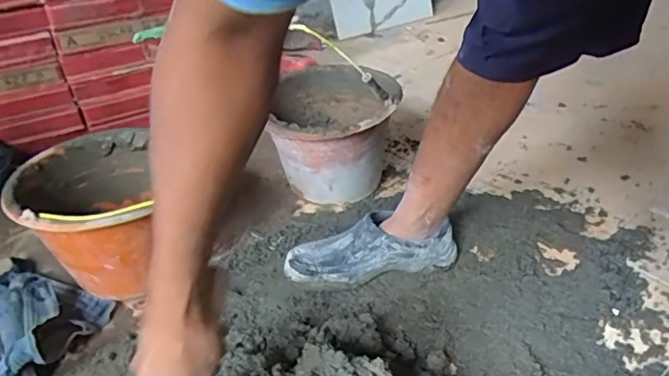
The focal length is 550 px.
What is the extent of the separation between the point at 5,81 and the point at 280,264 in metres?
0.77

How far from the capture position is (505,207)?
3.419 ft

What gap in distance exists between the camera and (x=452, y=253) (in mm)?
890

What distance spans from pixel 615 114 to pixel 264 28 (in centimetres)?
119.3

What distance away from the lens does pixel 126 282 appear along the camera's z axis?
2.885 feet

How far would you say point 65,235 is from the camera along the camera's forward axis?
0.80m

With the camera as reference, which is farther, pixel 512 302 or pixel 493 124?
pixel 512 302

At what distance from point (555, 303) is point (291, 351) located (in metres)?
0.41

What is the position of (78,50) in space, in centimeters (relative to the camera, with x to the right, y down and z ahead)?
(-55.9, -30.0, 125.7)

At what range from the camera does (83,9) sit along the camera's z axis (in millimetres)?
1223

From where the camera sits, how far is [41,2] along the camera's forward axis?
1.20 metres

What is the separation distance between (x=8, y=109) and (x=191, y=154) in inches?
41.89

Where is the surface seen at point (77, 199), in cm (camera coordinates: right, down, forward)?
(-44.0, 2.2, 97.2)

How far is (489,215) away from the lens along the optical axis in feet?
3.36

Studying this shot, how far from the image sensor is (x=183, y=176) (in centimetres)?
41.5

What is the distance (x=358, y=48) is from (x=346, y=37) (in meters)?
0.05

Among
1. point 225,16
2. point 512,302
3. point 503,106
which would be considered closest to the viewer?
point 225,16

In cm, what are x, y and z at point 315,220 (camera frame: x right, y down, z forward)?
(-3.5, 6.2, 104.1)

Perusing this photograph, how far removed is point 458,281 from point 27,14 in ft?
3.36

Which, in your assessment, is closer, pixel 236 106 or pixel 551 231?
pixel 236 106

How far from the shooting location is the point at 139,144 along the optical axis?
3.226 feet

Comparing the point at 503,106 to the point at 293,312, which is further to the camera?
the point at 293,312

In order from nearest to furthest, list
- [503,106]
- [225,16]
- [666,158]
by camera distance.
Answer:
[225,16], [503,106], [666,158]
